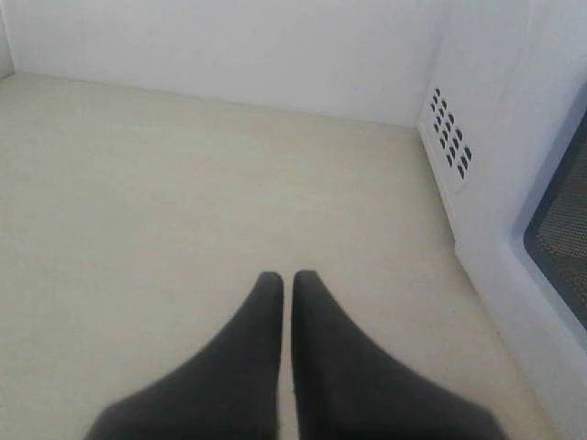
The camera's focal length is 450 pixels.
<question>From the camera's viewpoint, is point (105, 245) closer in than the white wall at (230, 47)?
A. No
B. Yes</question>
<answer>B.</answer>
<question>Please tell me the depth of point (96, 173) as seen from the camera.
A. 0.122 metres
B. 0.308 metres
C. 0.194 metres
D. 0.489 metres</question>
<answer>D.</answer>
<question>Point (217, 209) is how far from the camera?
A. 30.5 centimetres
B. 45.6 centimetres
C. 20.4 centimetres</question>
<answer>B.</answer>
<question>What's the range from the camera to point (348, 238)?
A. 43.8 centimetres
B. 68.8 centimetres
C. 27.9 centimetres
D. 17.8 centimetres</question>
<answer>A.</answer>
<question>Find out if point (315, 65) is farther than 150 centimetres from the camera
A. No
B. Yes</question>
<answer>A.</answer>
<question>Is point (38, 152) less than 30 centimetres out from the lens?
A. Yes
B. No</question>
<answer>B.</answer>
